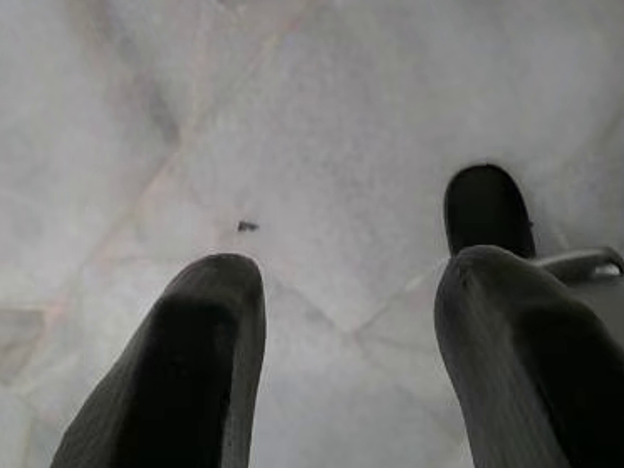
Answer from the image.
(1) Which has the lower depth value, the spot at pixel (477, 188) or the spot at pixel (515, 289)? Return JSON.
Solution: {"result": "spot at pixel (515, 289)"}
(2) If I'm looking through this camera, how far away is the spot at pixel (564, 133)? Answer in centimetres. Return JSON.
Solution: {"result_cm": 61.1}
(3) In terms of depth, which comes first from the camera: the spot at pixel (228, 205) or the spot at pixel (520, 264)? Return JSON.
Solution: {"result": "spot at pixel (520, 264)"}
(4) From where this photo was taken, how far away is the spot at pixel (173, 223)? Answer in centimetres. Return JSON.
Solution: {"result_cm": 68.5}
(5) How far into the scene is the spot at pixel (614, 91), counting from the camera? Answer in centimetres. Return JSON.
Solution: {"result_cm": 60.0}
